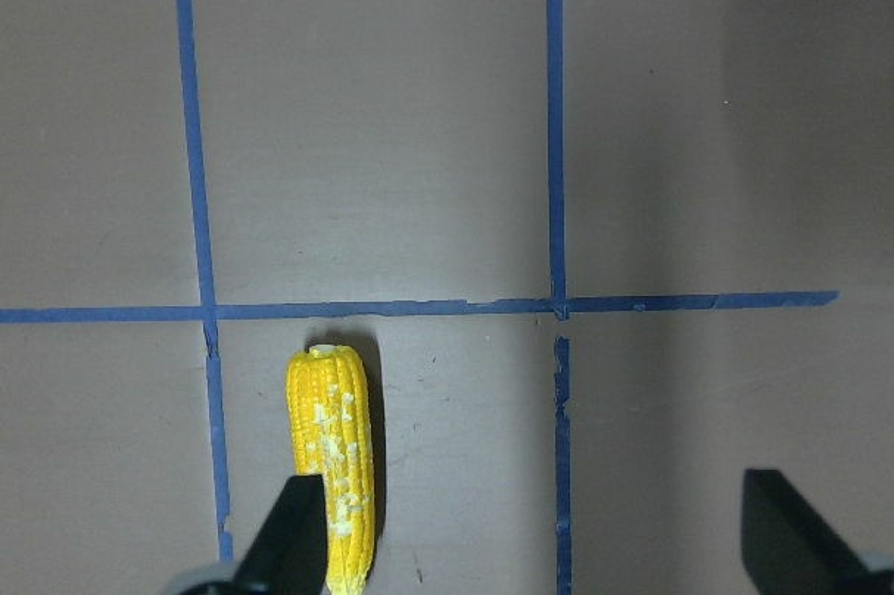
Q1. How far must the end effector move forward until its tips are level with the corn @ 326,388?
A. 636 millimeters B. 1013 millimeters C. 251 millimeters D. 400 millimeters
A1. C. 251 millimeters

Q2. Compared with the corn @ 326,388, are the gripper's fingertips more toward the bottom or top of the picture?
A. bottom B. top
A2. A. bottom

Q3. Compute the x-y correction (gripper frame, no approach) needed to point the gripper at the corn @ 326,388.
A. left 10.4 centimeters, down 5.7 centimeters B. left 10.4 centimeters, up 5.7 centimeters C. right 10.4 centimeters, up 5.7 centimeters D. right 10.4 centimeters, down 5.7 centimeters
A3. A. left 10.4 centimeters, down 5.7 centimeters

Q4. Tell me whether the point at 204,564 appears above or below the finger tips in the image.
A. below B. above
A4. A. below

